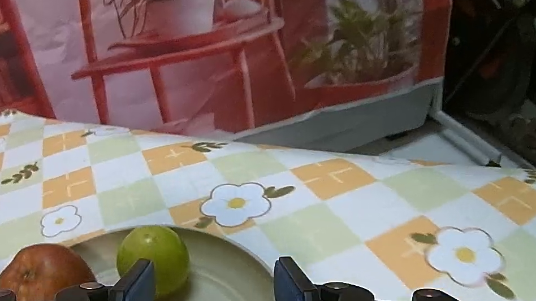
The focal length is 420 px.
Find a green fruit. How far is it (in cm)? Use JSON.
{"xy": [160, 245], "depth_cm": 24.4}
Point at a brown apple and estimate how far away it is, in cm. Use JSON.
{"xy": [40, 271], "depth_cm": 22.1}
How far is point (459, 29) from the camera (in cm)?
102.3
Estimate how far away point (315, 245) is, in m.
0.28
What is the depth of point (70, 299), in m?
0.09
